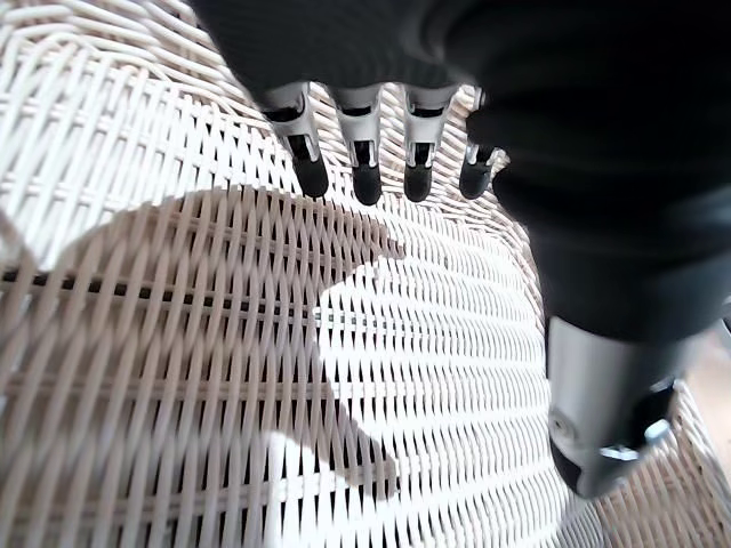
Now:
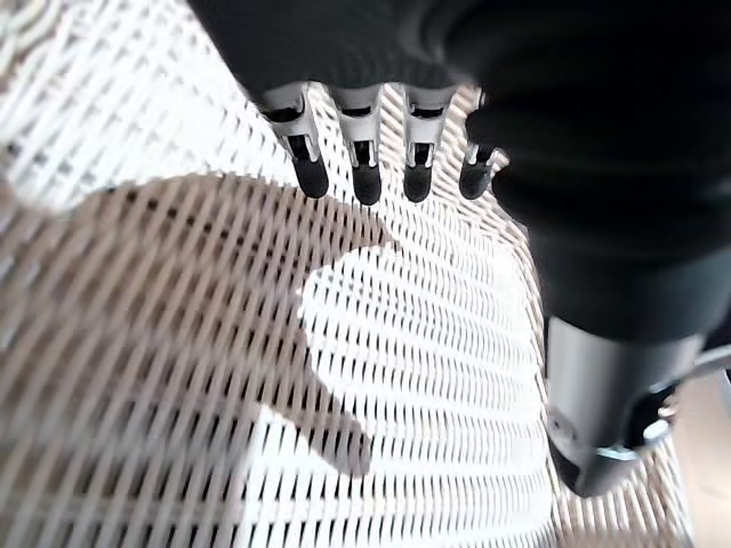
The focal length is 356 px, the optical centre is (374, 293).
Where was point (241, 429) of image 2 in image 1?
[272, 513]
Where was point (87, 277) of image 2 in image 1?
[66, 390]
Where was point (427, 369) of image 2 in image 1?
[444, 385]
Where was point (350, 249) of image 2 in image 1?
[344, 278]
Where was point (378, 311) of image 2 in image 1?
[386, 338]
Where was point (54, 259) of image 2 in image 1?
[24, 379]
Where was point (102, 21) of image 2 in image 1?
[23, 85]
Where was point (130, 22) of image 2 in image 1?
[56, 80]
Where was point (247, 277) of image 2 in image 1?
[244, 340]
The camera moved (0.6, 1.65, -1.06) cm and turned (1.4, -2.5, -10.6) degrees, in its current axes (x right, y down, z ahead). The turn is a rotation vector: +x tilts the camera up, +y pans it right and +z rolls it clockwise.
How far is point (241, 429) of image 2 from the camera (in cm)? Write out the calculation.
In image 1: (272, 513)
Lens distortion: small
Corrected for the turn = (272, 513) rotated by (-1.4, 2.5, 10.6) degrees = (248, 501)
Shift in y = 501 - 429 = 72 px
Pixels from centre = 501 - 293 = 208 px
Depth = (focal length * move down - pixels from centre * move ahead) / shift = (356 * 1.65 - 208 * (-1.06)) / 72 = (587.4 - (-220.48)) / 72 = 807.88 / 72 = 11.2 cm
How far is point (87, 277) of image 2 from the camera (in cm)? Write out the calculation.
In image 1: (66, 390)
Lens distortion: small
Corrected for the turn = (66, 390) rotated by (-1.4, 2.5, 10.6) degrees = (78, 340)
Shift in y = 340 - 277 = 63 px
Pixels from centre = 340 - 293 = 47 px
Depth = (focal length * move down - pixels from centre * move ahead) / shift = (356 * 1.65 - 47 * (-1.06)) / 63 = (587.4 - (-49.82)) / 63 = 637.22 / 63 = 10.1 cm
